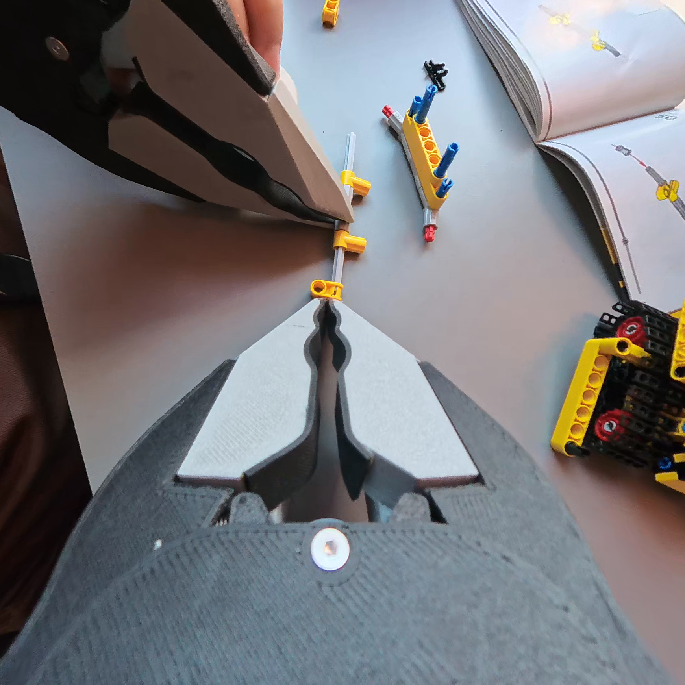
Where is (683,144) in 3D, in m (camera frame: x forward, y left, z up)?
(0.175, -0.181, 0.106)

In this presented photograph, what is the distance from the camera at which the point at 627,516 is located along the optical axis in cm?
15.1

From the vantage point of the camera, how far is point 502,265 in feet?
0.557

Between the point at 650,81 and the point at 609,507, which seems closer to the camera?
the point at 609,507

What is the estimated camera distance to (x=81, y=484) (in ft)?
0.695

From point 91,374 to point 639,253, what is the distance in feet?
0.893

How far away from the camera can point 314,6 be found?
0.625ft

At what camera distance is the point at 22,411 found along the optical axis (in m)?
0.169

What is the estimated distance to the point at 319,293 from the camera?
0.486 ft

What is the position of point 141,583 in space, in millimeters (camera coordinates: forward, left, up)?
(46, 29, -35)

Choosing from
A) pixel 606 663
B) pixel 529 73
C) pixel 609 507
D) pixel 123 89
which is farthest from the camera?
pixel 529 73

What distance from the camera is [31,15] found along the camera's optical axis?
0.083 metres

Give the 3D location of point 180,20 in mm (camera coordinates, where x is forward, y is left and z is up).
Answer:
(84, 46, 91)

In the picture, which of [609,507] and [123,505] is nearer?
[123,505]

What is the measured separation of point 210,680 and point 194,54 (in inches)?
5.58

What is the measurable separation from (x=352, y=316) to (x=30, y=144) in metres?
0.192

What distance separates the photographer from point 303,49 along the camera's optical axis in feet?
0.603

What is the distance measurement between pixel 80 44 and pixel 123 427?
0.447 ft

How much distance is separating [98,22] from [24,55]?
0.029m

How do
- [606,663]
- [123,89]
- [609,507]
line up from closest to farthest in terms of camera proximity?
1. [606,663]
2. [123,89]
3. [609,507]

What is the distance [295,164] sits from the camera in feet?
0.398

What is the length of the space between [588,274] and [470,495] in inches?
6.53
